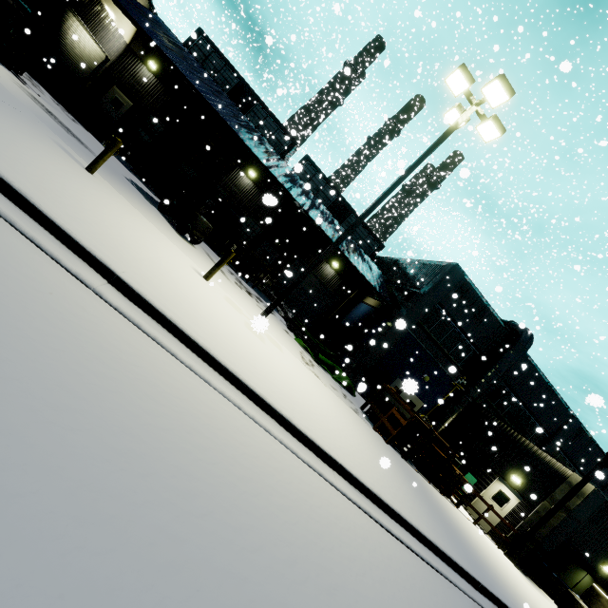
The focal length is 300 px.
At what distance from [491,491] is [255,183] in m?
24.6

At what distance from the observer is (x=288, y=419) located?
537 centimetres

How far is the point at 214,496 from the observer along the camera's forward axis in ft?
9.59

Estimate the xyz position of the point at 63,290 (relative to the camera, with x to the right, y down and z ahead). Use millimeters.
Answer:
(-2864, -164, 3615)

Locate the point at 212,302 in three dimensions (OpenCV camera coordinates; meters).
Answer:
(-2.29, -0.04, 7.60)

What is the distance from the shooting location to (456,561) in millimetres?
6699

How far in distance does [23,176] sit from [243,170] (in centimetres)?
2001

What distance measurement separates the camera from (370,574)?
160 inches

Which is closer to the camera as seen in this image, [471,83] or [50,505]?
[50,505]

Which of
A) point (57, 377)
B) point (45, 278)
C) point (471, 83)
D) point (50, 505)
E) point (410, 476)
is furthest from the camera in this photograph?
point (410, 476)

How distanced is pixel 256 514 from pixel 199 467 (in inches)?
31.8

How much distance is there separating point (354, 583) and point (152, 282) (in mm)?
5204

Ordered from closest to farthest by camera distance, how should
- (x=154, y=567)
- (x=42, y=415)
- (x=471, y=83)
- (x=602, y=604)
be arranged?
(x=154, y=567) → (x=42, y=415) → (x=471, y=83) → (x=602, y=604)

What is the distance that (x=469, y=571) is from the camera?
6.86 metres

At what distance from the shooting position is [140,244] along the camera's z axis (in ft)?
21.6

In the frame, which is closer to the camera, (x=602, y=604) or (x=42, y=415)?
(x=42, y=415)

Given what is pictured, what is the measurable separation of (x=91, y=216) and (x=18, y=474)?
503 centimetres

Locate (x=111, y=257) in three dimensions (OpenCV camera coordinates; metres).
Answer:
(-2.95, -0.71, 4.66)

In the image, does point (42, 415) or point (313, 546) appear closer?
point (42, 415)

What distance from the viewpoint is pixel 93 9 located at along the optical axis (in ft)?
54.3

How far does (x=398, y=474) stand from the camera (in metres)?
9.09

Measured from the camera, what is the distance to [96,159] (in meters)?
7.99

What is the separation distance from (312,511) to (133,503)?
2.68 m
